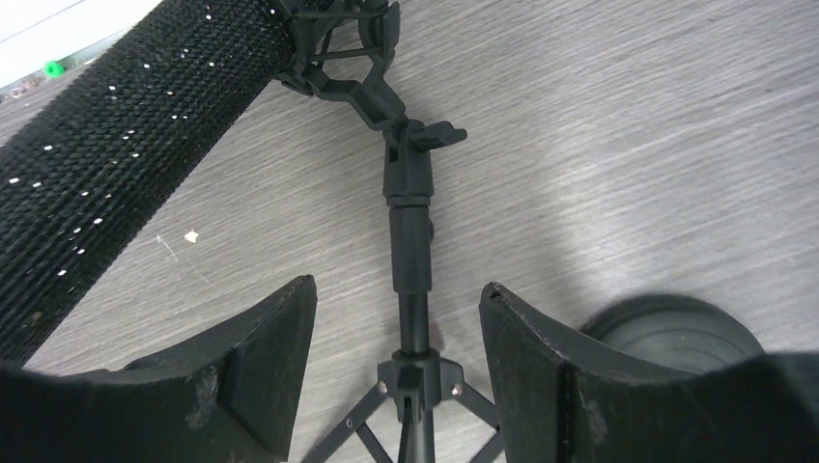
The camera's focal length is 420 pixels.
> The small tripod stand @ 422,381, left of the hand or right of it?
Right
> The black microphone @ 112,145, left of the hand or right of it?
Left
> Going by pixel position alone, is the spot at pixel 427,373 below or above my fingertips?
Below
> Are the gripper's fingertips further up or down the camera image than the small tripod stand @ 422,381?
Up
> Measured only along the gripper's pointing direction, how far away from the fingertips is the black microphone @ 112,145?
0.4 in
